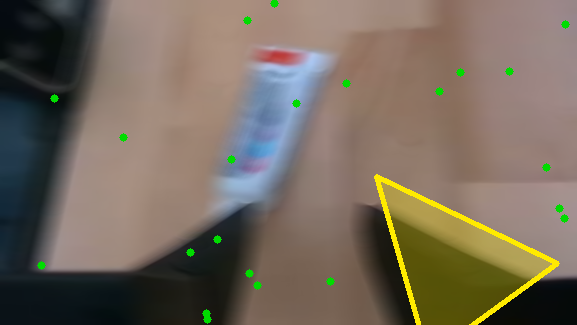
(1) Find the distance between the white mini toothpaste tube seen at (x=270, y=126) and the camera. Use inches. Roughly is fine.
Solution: 5 in
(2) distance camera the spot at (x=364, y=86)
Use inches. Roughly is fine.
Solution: 6 in
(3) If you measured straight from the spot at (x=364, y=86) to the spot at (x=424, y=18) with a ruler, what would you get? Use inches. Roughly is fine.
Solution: 2 in
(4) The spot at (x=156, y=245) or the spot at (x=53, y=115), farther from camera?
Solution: the spot at (x=53, y=115)
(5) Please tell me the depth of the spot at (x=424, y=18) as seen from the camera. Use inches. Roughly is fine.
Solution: 6 in
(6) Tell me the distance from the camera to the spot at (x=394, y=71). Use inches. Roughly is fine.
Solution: 6 in
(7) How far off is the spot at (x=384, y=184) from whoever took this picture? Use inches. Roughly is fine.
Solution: 5 in
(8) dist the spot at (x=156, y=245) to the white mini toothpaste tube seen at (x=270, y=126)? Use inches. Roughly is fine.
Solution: 3 in
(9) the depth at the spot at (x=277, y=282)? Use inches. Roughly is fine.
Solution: 5 in
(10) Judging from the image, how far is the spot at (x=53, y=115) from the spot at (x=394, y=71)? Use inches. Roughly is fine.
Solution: 7 in
